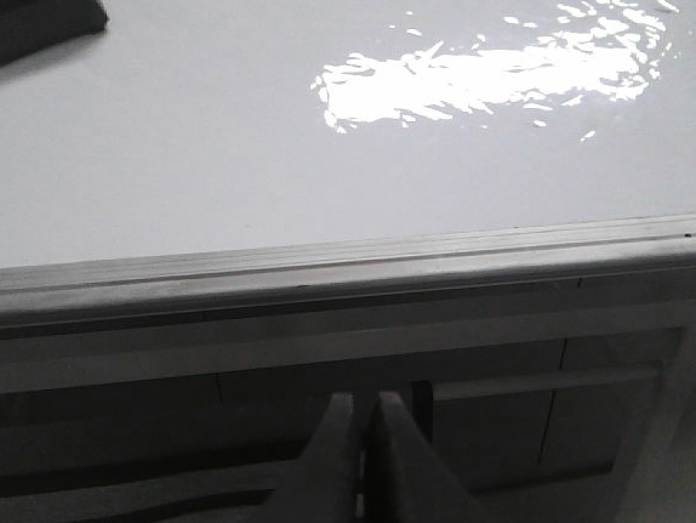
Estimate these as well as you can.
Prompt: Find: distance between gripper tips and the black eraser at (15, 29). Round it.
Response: Distance is 22 centimetres.

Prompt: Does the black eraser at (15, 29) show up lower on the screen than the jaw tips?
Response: No.

